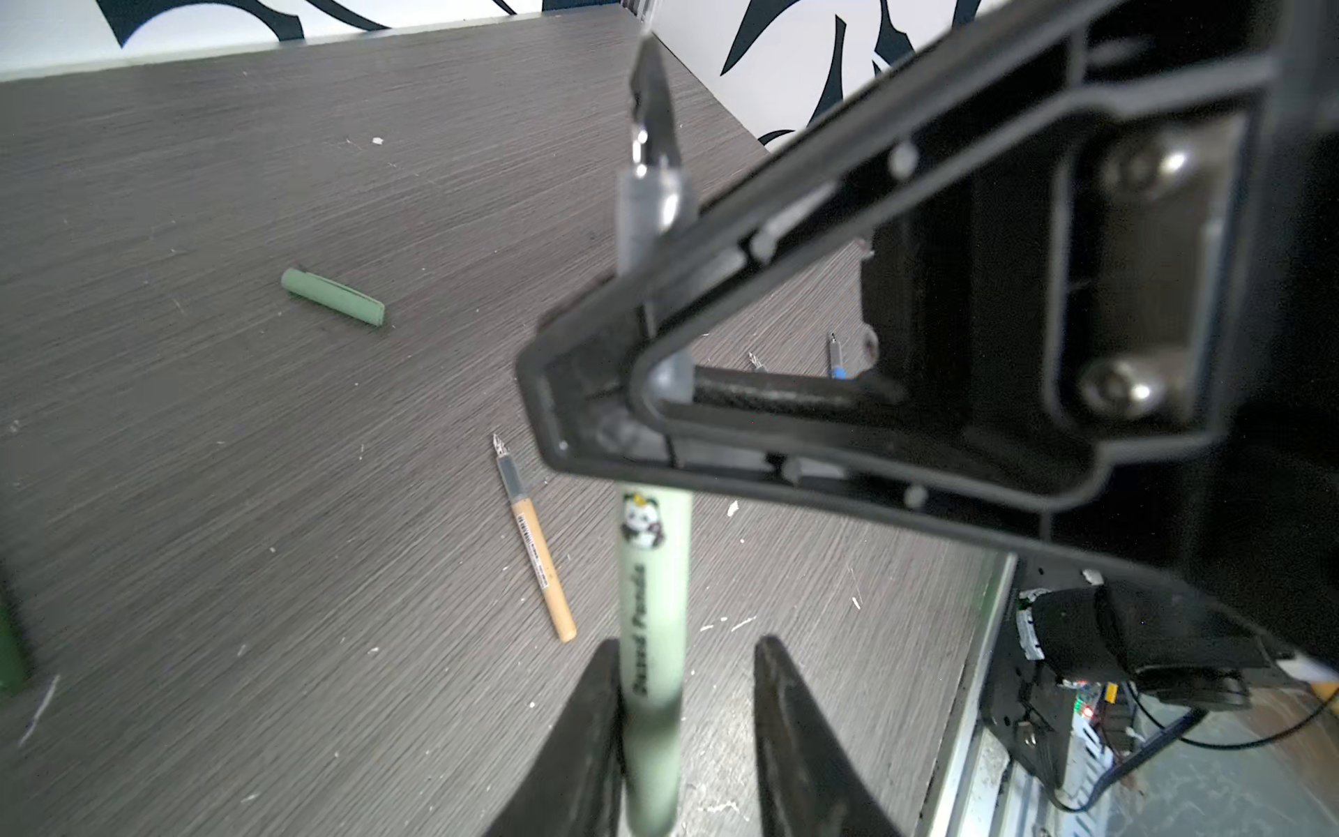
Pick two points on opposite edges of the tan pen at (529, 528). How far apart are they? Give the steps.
Actual size ≈ 12.5 cm
Opposite edges: (497, 436), (568, 640)
Apparent size = √((568 - 497)² + (640 - 436)²) = 216 px
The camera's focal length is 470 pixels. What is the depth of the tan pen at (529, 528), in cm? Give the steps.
Distance = focal length · actual size / apparent size = 470 · 12.5 / 216 = 27.2 cm
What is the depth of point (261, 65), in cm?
36.3
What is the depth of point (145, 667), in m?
0.204
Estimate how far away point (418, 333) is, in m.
0.316
